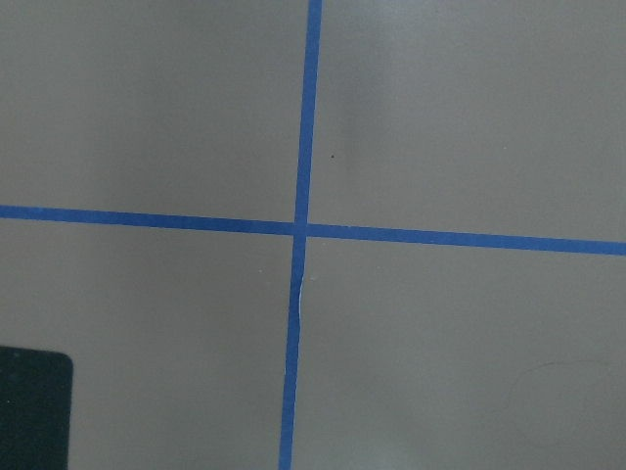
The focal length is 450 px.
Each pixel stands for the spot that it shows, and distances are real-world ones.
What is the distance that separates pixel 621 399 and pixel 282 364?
0.889ft

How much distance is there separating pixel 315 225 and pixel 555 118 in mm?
196

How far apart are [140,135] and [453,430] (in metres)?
0.336

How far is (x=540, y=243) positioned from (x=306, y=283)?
182 millimetres

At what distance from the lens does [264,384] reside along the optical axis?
358 millimetres

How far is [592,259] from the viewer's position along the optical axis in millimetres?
346

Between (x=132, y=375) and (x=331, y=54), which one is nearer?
(x=331, y=54)

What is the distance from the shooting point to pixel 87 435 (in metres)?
0.364

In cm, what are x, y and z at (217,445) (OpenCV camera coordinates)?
(-7.7, 17.0, 36.3)

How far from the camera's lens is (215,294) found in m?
0.352

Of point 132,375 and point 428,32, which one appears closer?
point 428,32

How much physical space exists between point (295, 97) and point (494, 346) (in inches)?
9.67

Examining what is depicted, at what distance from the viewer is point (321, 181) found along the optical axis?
343mm

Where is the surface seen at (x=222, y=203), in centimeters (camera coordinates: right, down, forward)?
(-6.9, -2.3, 34.5)

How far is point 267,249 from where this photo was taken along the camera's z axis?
1.142 feet

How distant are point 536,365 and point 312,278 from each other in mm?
189

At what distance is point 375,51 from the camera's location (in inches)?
13.13

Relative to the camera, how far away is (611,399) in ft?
1.170

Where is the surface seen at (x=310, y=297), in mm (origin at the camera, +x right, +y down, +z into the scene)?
(-2, 50, 351)

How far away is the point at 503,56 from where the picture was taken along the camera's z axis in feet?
1.092
